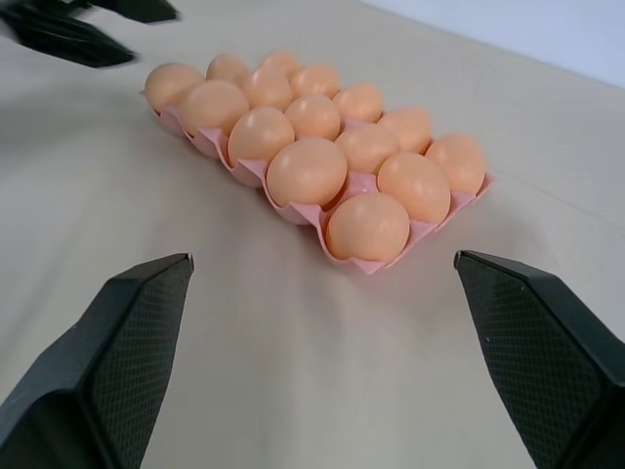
Q1. please estimate depth for pixel [286, 174]
[centimetres] Use a full sentence.
A1. The camera sees pixel [286, 174] at a depth of 21.0 cm.

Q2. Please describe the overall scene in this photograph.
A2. A pink tray of light brown eggs rests on a pale, plain surface. Two dark, textured gripper fingers enter from the lower corners, and a blurred black object is visible at the upper left.

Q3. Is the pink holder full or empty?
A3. The pink holder appears to be full.

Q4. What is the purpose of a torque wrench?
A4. A torque wrench is used to tighten a fastener to a specified torque.

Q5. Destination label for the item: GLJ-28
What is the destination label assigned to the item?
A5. GLJ-28

Q6. Does the gap between the lens and the pink egg carton at [363, 265] exceed 30 cm? (yes/no)
A6. no

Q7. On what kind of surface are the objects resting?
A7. A plain, light grey surface

Q8. I'm trying to tell which is farther from the camera, pixel [60, 277] or pixel [274, 125]. Use a full sentence.
A8. Of pixel [60, 277] and pixel [274, 125], the one with the larger depth is pixel [274, 125].

